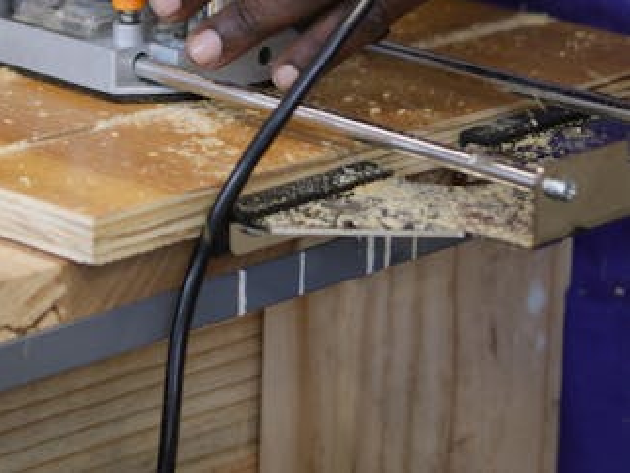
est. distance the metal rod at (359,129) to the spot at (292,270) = 0.07 m
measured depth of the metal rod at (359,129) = 1.36 m
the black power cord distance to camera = 1.35 m
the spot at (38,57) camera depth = 1.49 m
